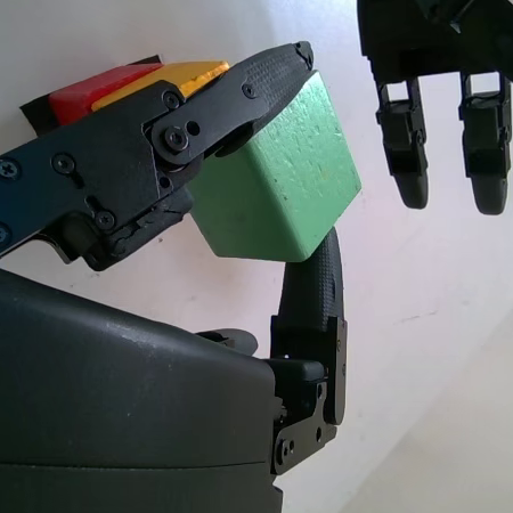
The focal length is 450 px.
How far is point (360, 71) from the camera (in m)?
0.381
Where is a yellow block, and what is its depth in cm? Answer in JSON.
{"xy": [190, 75], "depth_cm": 18.0}
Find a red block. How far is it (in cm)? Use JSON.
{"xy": [72, 102], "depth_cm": 21.2}
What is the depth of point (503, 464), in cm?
68.4
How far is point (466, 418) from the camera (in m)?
0.724
